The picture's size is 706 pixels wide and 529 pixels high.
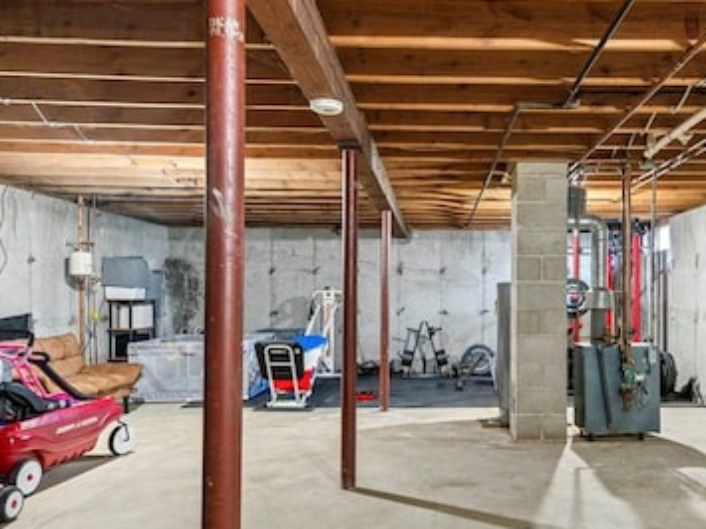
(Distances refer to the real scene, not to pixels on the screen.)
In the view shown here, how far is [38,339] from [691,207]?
768 cm

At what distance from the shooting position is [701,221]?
22.0 feet

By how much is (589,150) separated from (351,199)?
6.72 ft

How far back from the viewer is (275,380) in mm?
6694

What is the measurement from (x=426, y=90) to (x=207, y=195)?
7.53 feet

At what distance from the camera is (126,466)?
14.7 ft

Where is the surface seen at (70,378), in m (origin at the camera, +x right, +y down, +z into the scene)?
(-2.67, 1.13, 6.17)

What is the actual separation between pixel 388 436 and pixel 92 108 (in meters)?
3.32

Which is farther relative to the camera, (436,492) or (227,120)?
(436,492)

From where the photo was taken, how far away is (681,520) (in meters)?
2.80

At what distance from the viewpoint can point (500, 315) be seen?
5752 millimetres

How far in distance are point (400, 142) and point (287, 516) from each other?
2852 mm

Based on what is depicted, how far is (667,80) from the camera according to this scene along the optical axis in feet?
9.69

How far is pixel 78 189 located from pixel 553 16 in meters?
5.91

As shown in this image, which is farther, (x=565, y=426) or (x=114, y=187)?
(x=114, y=187)

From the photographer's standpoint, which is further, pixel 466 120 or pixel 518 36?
pixel 466 120

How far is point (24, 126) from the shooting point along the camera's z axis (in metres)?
4.78

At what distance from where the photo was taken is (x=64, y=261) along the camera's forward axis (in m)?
7.68

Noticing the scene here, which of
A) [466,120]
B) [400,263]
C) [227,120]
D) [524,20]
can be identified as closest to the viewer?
[227,120]

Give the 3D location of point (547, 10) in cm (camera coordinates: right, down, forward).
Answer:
(92, -117, 272)

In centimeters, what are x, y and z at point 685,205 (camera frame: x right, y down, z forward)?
(432, -77, 714)

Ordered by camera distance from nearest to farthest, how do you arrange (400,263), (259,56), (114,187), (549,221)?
(259,56)
(549,221)
(114,187)
(400,263)

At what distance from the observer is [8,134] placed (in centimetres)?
497
